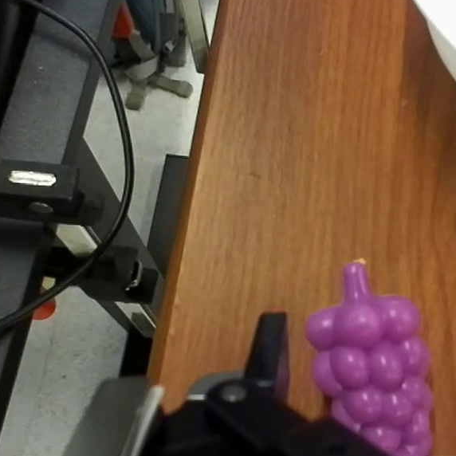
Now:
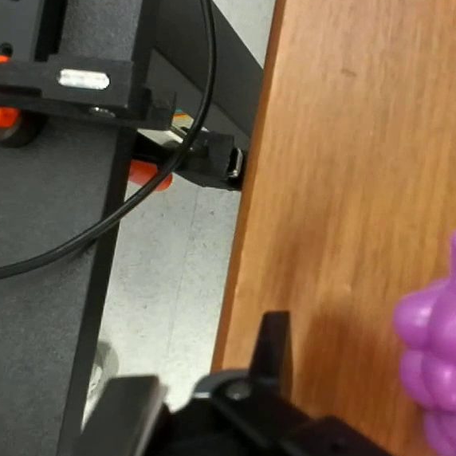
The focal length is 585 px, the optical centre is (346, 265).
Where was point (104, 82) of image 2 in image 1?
[51, 180]
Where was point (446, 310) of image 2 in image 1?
[345, 312]
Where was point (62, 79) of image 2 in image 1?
[12, 177]
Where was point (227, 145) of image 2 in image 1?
[131, 257]
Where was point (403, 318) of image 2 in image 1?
[313, 328]
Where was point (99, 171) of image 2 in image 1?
[20, 266]
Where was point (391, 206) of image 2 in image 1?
[292, 266]
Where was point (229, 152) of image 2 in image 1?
[132, 263]
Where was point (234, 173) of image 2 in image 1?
[135, 283]
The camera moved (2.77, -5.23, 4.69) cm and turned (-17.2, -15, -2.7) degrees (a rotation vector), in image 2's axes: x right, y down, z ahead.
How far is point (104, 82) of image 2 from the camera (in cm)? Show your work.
Same point in image 1: (51, 180)
Lens distortion: small
Without the rotation = (51, 180) rotated by (17.2, 15, 2.7) degrees = (216, -8)
Parallax in x = 216 − 104 = 112 px
Pixels from centre = 216 − 346 = -130 px
Depth = (focal length × move right − pixels from centre × move ahead) ÷ parallax = (585 × 2.77 − (-130) × 4.69) ÷ 112 = (1620.45 − (-609.7)) ÷ 112 = 2230.15 ÷ 112 = 19.9 cm
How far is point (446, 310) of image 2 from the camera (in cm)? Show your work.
Same point in image 1: (345, 312)
Lens distortion: small
Without the rotation = (345, 312) rotated by (17.2, 15, 2.7) degrees = (507, 135)
Parallax in y = 135 − 310 = -175 px
Pixels from centre = 135 − 265 = -130 px
Depth = (focal length × move down − pixels from centre × move ahead) ÷ parallax = (585 × (-5.23) − (-130) × 4.69) ÷ (-175) = (-3059.55 − (-609.7)) ÷ (-175) = -2449.85 ÷ (-175) = 14.0 cm
